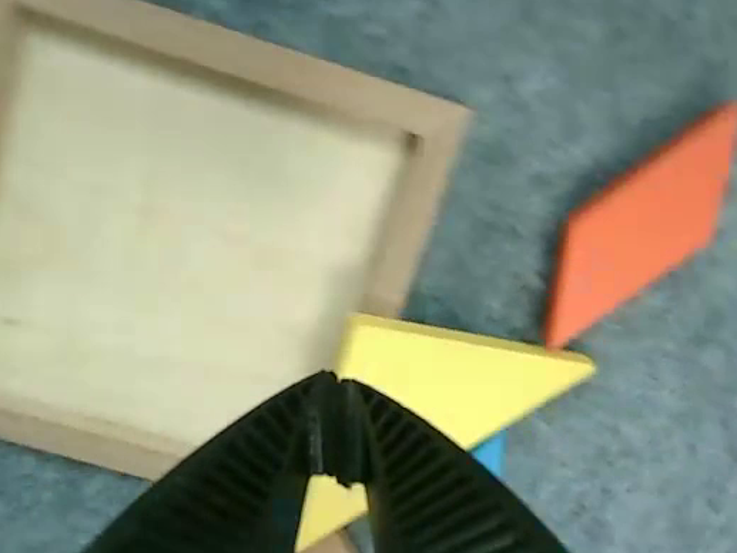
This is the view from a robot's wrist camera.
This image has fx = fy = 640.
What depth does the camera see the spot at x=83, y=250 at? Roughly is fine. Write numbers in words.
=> seventeen centimetres
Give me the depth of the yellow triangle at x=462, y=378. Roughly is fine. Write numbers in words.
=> seventeen centimetres
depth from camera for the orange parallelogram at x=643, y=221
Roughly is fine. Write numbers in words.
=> sixteen centimetres
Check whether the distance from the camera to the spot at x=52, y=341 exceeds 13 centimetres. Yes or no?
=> yes
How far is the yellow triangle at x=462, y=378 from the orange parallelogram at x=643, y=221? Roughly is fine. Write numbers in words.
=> six centimetres
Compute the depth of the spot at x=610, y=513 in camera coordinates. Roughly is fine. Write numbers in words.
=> nineteen centimetres
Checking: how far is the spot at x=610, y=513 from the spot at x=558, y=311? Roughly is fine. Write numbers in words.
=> seven centimetres
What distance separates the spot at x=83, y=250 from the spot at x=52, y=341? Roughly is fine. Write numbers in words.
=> three centimetres
